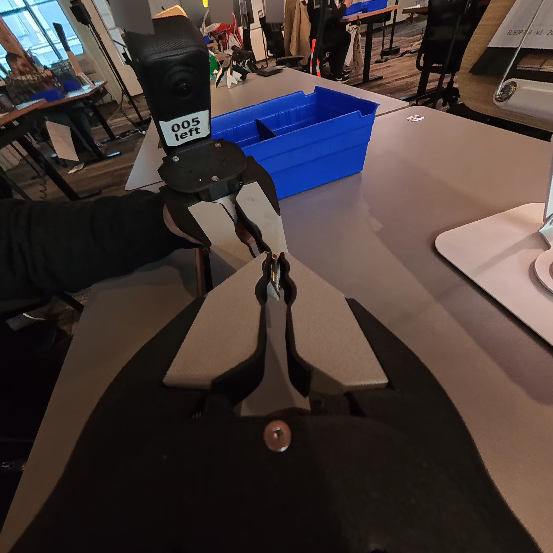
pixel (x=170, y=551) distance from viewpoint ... 36 mm
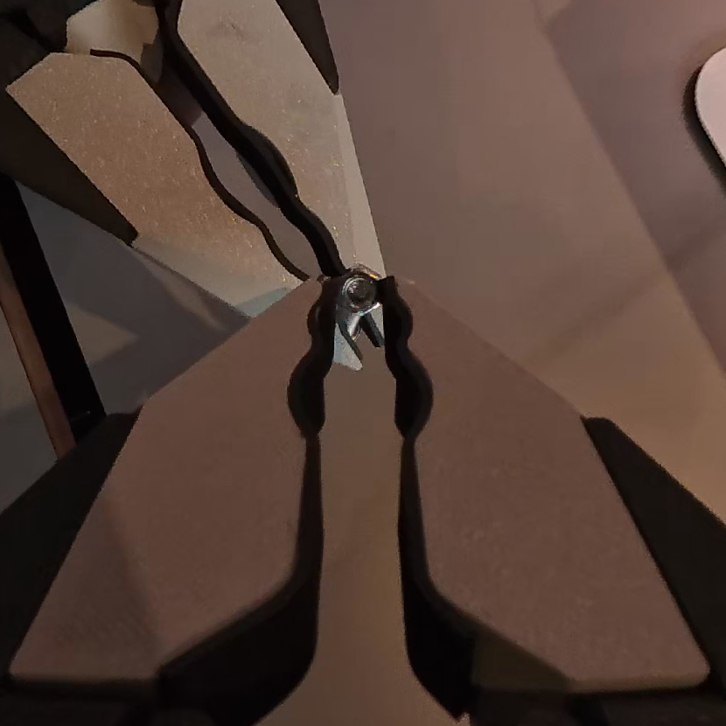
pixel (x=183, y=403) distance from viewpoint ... 98 mm
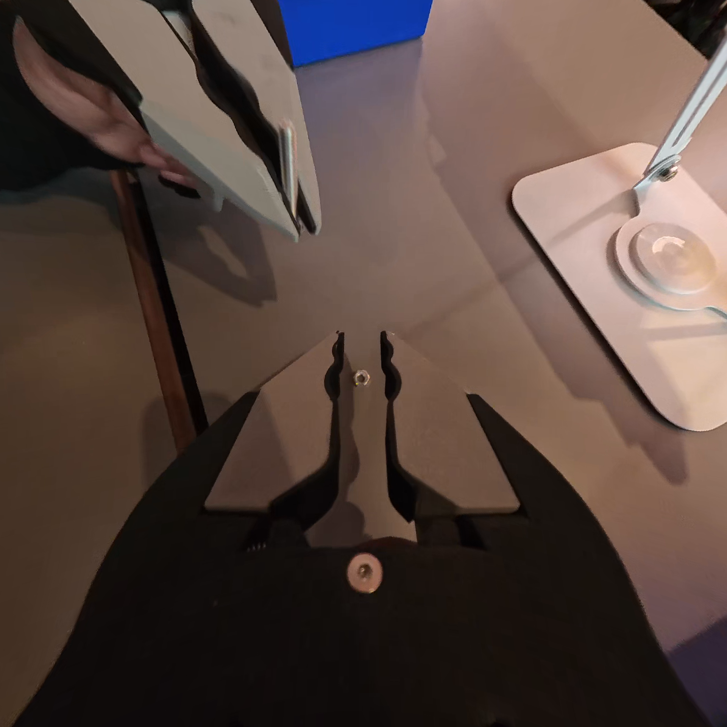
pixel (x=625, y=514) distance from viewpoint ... 184 mm
